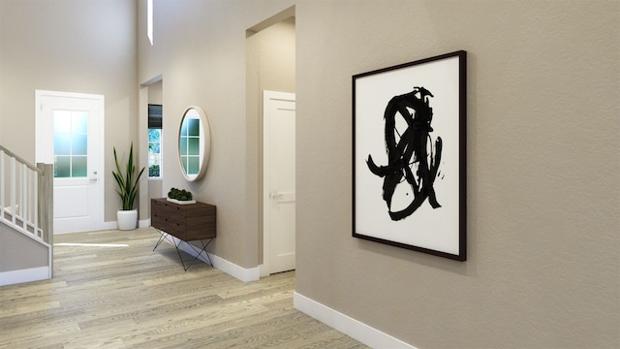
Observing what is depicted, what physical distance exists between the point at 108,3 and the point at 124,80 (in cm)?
117

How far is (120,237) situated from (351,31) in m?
4.78

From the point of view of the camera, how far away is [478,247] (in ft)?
6.91

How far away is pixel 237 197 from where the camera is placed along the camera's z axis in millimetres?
4156

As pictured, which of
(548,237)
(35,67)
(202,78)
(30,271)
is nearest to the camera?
(548,237)

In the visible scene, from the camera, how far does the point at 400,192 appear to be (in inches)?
96.6

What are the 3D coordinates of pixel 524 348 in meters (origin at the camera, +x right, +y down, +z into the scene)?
(0.94, 0.76, 1.93)

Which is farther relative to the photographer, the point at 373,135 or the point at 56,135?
the point at 56,135

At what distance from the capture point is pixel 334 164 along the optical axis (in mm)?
2961

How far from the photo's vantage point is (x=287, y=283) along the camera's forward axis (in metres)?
4.02

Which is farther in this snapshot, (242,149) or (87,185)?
(87,185)

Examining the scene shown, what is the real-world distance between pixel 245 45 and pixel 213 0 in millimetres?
850

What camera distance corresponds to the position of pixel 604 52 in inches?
65.9

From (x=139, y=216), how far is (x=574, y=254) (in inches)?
256

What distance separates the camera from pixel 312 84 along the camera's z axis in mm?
3150

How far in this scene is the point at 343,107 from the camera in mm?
2877

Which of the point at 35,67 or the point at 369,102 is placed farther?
the point at 35,67

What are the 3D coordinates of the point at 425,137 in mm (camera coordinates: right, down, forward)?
(605, -195, 2307)

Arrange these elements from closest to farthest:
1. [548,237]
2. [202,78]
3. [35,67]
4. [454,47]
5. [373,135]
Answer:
1. [548,237]
2. [454,47]
3. [373,135]
4. [202,78]
5. [35,67]

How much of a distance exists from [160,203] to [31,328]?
2123mm

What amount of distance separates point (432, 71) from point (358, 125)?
0.60 m

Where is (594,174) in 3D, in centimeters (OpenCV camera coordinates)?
(110, 0, 171)

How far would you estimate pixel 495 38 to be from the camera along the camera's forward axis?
2.02 m
